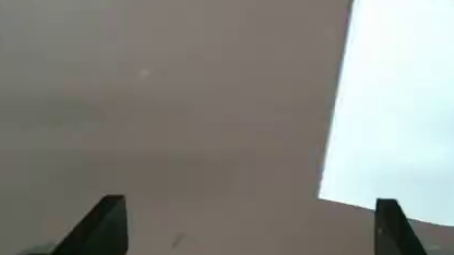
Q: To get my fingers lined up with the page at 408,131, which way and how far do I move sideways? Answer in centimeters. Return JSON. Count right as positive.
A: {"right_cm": 13.1}
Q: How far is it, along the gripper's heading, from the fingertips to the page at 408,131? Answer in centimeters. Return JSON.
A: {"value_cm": 24.7}
